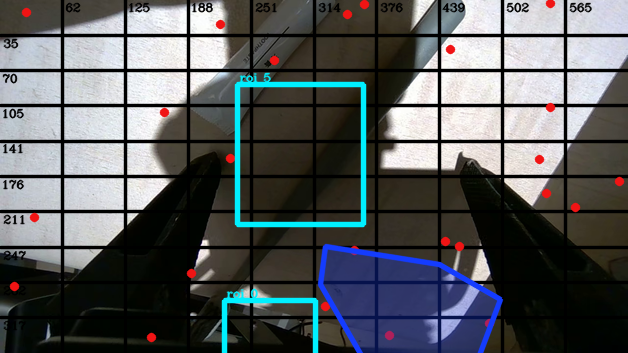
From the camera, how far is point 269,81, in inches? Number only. 4.2
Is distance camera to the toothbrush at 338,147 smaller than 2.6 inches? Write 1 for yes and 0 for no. 0
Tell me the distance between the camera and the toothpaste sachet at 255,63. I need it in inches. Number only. 4.1
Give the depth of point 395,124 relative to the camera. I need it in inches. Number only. 4.5
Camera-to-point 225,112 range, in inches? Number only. 4.3
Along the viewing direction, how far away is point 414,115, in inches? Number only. 4.5
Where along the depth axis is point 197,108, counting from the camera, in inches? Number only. 4.3
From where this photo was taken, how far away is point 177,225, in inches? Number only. 3.2
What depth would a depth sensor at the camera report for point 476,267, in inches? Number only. 5.6
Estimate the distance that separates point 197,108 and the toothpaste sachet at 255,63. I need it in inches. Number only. 1.0
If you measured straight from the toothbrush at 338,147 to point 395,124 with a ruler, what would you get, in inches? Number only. 0.9
